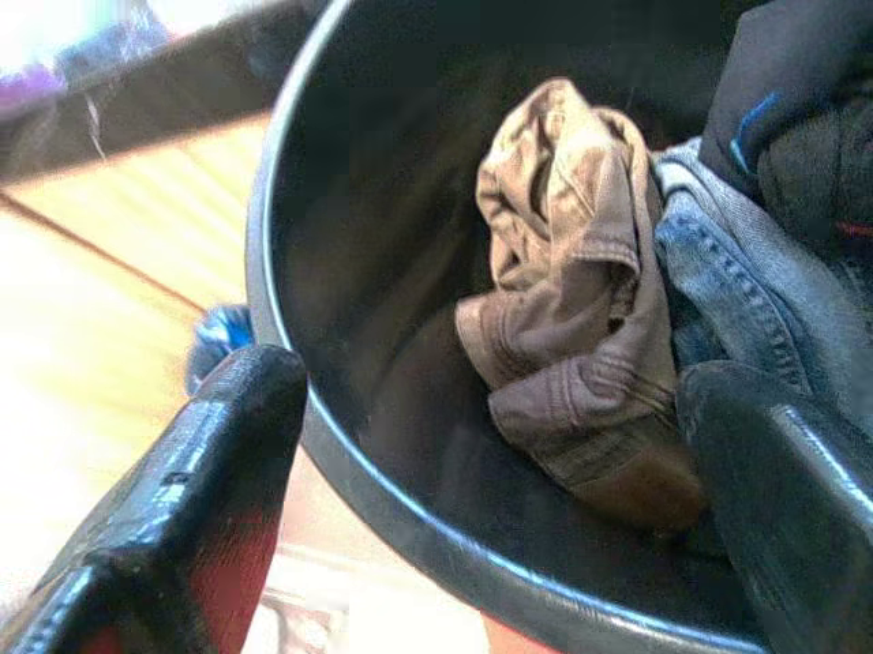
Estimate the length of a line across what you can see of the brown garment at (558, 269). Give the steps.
Real size ≈ 20.0 cm
Edge pixels: (532, 92), (594, 507)
Apparent size = √((594 - 532)² + (507 - 92)²) = 420 px
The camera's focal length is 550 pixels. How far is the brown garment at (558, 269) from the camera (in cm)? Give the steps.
Distance = focal length × real size / apparent size = 550 × 20.0 / 420 = 26.2 cm
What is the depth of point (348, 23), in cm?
20.7
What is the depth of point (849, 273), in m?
0.219
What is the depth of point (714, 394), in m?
0.088
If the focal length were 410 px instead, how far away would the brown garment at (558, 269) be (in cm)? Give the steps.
Distance = focal length × real size / apparent size = 410 × 20.0 / 420 = 19.5 cm
